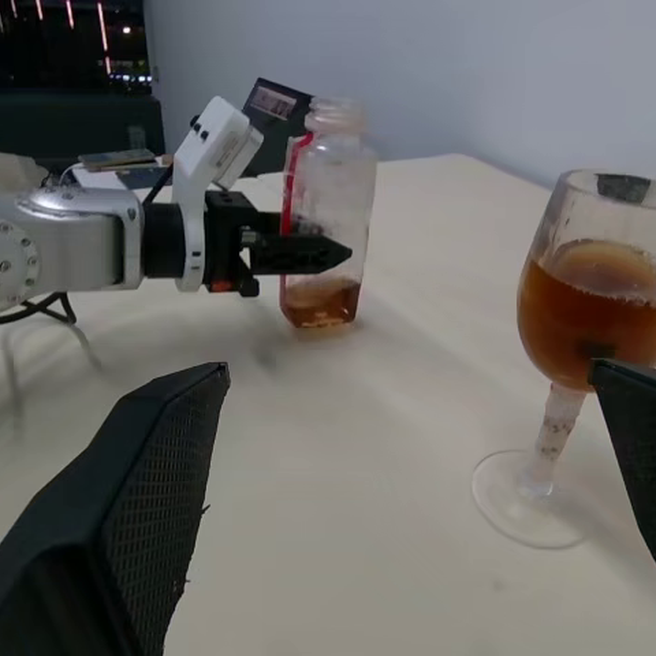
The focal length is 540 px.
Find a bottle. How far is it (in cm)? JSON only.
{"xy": [334, 171], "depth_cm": 33.3}
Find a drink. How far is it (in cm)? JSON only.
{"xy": [592, 304], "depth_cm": 20.1}
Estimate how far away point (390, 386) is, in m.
0.363
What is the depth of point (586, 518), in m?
0.279
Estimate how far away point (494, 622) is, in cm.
22.8
